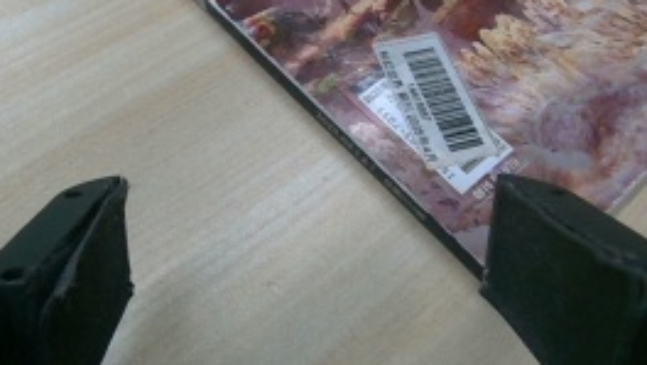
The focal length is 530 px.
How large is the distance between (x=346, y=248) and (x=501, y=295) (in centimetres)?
4.2

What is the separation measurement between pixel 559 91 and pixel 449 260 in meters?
0.059

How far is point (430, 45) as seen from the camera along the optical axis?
0.154 metres

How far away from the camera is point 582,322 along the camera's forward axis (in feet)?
0.248

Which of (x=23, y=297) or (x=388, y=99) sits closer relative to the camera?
(x=23, y=297)

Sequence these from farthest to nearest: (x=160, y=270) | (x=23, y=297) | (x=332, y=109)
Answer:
1. (x=332, y=109)
2. (x=160, y=270)
3. (x=23, y=297)

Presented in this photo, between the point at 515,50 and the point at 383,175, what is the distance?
0.184 feet

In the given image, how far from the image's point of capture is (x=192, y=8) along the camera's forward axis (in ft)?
0.511

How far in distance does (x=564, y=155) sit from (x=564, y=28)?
4.2 cm

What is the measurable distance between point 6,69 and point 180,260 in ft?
0.250

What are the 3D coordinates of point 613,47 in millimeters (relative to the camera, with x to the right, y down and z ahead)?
(81, -38, 158)

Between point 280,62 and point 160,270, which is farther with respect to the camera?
point 280,62

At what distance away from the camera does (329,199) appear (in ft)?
0.439

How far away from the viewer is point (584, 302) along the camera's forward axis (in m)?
0.075

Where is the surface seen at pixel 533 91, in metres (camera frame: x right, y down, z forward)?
(0.056, -0.025, 0.150)

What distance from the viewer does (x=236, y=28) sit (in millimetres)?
151

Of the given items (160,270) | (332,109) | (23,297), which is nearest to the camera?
(23,297)

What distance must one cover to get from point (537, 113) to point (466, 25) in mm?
33

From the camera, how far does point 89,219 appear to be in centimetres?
7.7

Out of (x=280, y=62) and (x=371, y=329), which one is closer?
(x=371, y=329)

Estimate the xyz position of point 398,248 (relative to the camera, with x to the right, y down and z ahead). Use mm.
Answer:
(17, 16, 129)

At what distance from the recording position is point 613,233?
7.7 cm

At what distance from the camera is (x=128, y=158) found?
13.2cm
